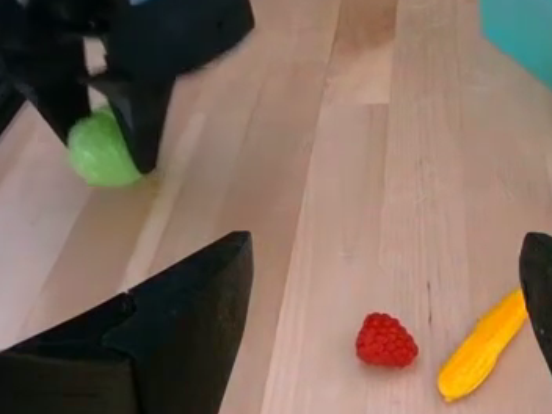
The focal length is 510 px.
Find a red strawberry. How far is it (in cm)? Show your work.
Position in the image: (386, 344)
Opposite edges: (361, 330), (414, 357)
Size in pixels = √((414 - 361)² + (357 - 330)²) = 59 px
Actual size ≈ 2.5 cm
Depth = focal length × actual size / size in pixels = 510 × 2.5 / 59 = 21.6 cm
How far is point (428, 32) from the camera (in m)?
0.383
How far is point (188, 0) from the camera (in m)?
0.217
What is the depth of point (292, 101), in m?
0.353
